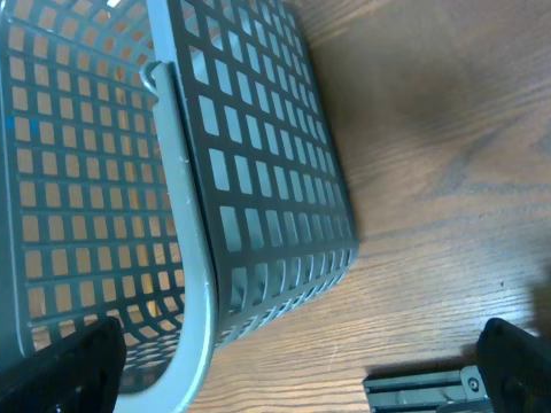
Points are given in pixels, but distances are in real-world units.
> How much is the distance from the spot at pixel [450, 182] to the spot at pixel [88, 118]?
37.5 cm
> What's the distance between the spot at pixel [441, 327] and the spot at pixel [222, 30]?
32.9 cm
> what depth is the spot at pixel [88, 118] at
39.9 cm
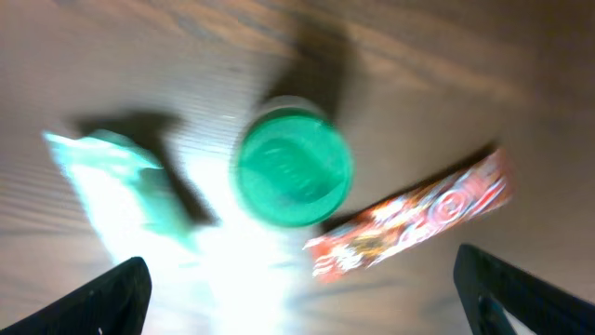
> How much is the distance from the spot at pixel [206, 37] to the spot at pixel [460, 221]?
24.7 cm
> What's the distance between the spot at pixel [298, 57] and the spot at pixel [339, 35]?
3.3 cm
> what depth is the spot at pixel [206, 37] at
21.5 cm
